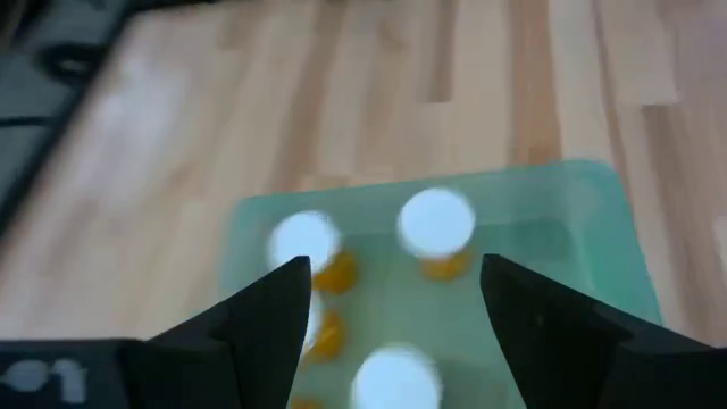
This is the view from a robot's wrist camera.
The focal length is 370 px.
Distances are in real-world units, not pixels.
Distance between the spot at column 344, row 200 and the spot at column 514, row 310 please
25 centimetres.
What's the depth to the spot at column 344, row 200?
33 centimetres.
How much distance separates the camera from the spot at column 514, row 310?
9 centimetres.
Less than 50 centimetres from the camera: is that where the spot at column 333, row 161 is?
Yes.
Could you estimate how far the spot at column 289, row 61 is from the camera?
43 centimetres.
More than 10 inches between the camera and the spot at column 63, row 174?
Yes.
